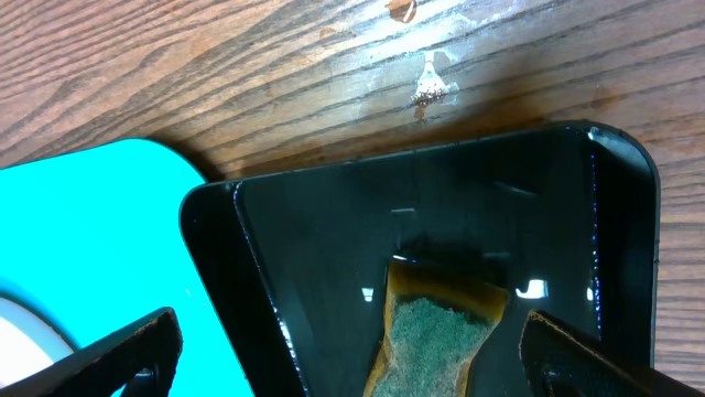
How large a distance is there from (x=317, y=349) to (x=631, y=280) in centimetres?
17.0

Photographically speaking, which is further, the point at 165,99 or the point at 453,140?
the point at 165,99

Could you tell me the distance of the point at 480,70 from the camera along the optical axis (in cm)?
14.5

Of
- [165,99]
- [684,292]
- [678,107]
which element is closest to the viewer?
[678,107]

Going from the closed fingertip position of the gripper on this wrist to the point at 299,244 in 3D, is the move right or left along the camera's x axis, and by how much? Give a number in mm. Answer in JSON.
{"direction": "left", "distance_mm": 28}

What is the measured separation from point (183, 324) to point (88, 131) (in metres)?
0.150

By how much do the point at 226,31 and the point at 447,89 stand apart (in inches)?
4.30

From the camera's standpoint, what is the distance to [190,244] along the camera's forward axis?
174 mm

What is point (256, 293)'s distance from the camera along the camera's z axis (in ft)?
0.687

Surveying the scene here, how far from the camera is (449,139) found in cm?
15.9

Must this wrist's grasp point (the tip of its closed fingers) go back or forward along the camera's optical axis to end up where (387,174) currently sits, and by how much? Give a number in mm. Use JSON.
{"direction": "forward", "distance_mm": 75}

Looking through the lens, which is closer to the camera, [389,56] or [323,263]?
[389,56]

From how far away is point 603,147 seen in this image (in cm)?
12.9

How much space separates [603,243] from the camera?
148mm

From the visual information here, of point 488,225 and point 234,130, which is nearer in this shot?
point 488,225

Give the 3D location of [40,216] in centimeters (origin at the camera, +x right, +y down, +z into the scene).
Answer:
(-23.7, 1.5, 27.1)

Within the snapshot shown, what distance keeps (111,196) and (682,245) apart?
311mm

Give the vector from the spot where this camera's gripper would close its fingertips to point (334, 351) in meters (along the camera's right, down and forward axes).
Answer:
(-0.009, 0.061, 0.128)

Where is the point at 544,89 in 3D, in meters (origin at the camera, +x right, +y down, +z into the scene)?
(0.077, -0.042, 0.141)

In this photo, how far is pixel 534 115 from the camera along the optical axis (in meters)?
0.145

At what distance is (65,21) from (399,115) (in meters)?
0.196

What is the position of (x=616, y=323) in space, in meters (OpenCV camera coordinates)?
(0.111, 0.053, 0.148)

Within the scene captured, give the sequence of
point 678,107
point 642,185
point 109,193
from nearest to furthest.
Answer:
point 642,185
point 678,107
point 109,193

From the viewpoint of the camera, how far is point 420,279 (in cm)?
17.0

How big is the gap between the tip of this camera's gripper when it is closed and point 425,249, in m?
0.092

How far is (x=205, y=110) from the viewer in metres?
0.193

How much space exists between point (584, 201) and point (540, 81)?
0.053 m
